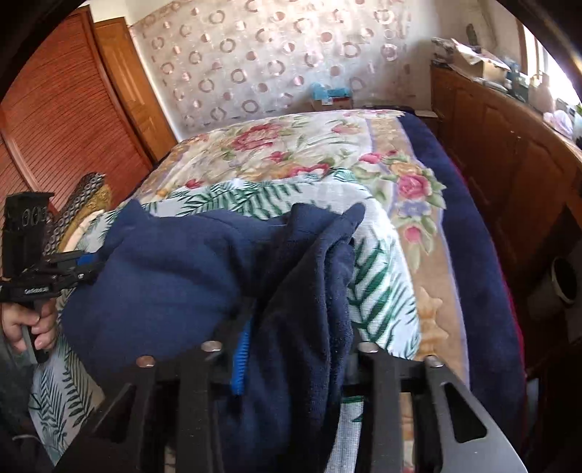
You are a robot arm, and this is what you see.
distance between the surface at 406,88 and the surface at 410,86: 0.04 metres
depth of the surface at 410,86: 1.29 metres
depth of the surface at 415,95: 1.33 metres
